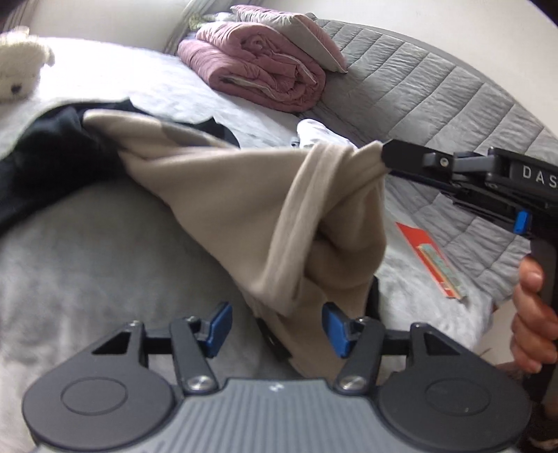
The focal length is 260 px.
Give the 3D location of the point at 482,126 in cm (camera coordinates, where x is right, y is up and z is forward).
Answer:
(69.8, 40.7, 60.7)

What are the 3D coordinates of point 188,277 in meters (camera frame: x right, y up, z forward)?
(-0.068, -0.025, 0.192)

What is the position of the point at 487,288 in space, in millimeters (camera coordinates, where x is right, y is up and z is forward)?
(598, -121, 553)

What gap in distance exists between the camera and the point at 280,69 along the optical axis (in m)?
0.850

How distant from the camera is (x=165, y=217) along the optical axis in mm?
224

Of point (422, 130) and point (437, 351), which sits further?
point (422, 130)

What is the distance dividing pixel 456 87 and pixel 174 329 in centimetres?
110.6

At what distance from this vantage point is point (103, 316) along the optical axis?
0.429 feet

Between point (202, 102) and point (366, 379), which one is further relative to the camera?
point (202, 102)

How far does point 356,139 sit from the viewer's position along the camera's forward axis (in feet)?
2.951

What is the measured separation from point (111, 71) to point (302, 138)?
21.63 inches

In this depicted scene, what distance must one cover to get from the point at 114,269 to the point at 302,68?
1.049m

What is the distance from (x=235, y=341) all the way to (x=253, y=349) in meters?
0.014

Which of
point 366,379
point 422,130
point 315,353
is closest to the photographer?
point 366,379

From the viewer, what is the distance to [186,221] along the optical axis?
18.1 centimetres

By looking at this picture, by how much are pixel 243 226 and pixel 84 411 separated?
140 mm

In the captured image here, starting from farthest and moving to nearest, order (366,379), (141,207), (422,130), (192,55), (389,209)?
1. (192,55)
2. (422,130)
3. (389,209)
4. (141,207)
5. (366,379)

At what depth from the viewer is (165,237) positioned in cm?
20.7

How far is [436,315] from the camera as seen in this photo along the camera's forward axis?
1.191ft

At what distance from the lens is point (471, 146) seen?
628 millimetres

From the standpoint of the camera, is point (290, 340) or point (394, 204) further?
point (394, 204)

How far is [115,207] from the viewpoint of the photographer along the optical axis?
198 mm

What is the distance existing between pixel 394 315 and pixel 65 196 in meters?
0.380
